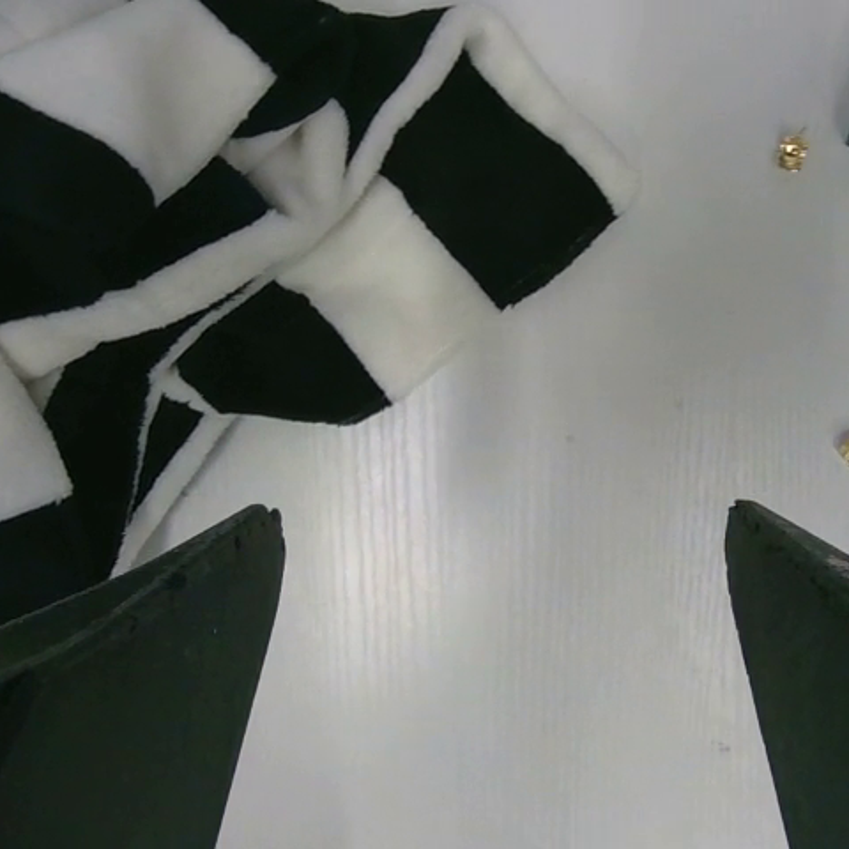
Q1. Which side edge, right or left, would the black-and-white striped cloth at (137, 220) leave the frame through if it took the longest horizontal path out?
A1. Right

Q2. Does the part of the black-and-white striped cloth at (137, 220) lie within pixel columns 0 to width / 2?
A2. Yes

Q3. If the gold stud at (793, 149) were pushed a little toward the right edge of the frame, would it get farther from the centre?
A3. Yes

